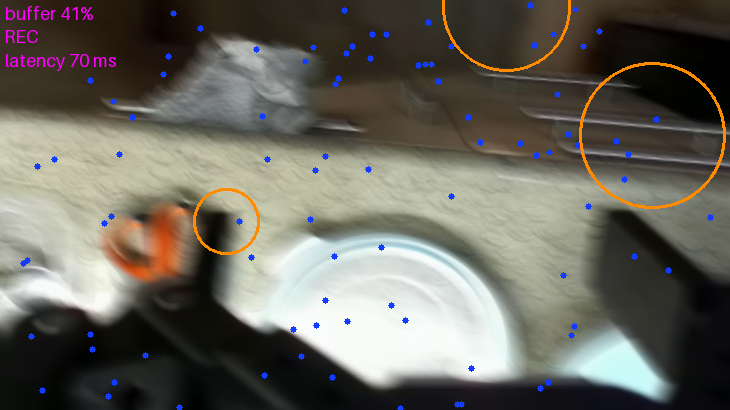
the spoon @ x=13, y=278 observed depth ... 0.480m
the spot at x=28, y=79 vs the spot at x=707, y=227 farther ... The spot at x=28, y=79
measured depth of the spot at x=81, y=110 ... 0.480m
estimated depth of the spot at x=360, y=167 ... 0.455m
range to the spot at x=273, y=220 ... 0.467m
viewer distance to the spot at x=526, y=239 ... 0.472m
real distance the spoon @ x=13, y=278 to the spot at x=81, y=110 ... 0.137m
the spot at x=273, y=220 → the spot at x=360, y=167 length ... 0.072m
